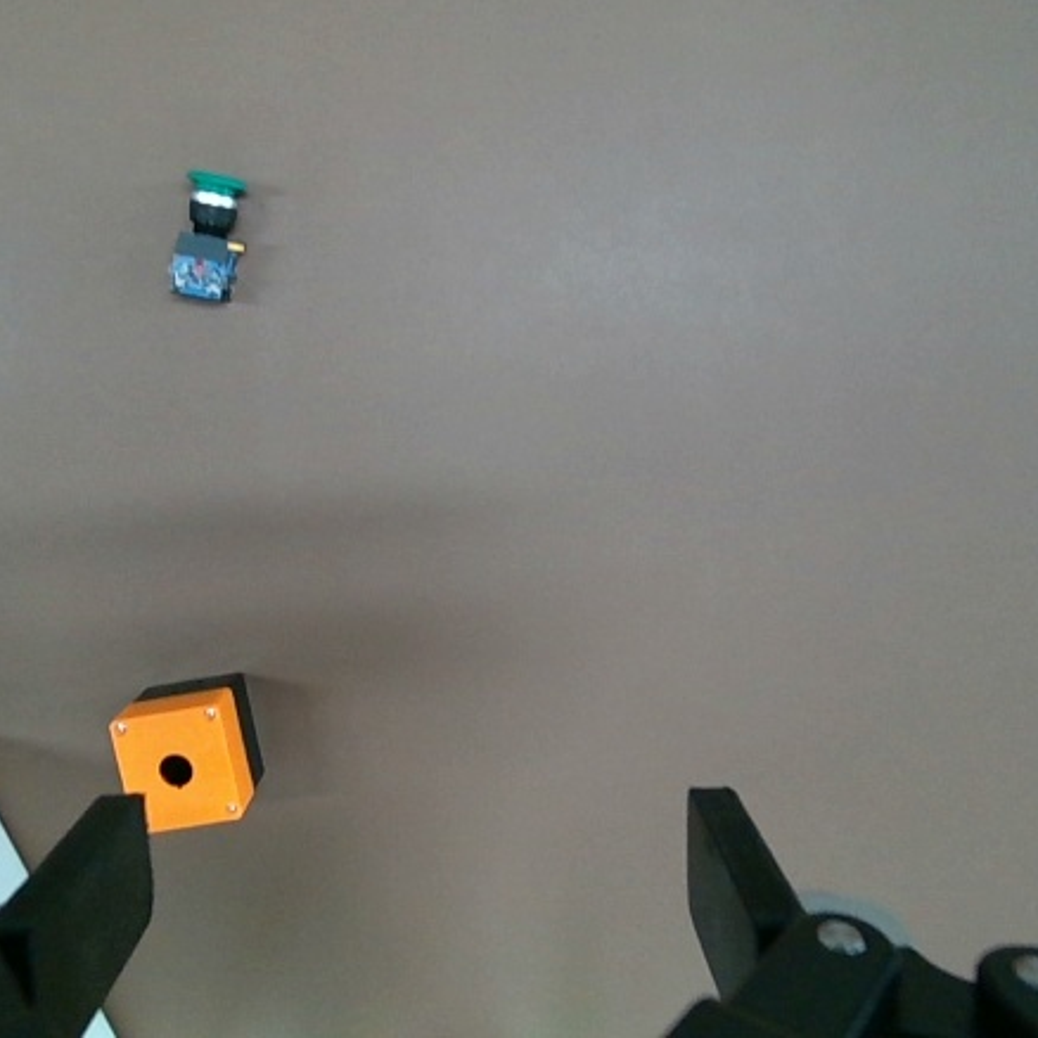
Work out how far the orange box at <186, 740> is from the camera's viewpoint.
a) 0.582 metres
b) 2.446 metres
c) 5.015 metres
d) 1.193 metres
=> a
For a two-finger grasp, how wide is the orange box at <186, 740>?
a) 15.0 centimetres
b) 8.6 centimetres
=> b
